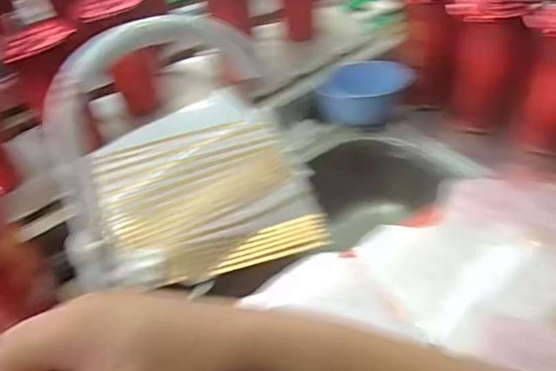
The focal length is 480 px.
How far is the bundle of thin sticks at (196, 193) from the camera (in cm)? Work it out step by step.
Opposite edges: (104, 230), (309, 184)
True size ≈ 26.8 cm
Apparent size = √((309 − 104)² + (230 − 184)²) = 210 px
Depth = focal length × true size ÷ apparent size = 480 × 26.8 ÷ 210 = 61.3 cm
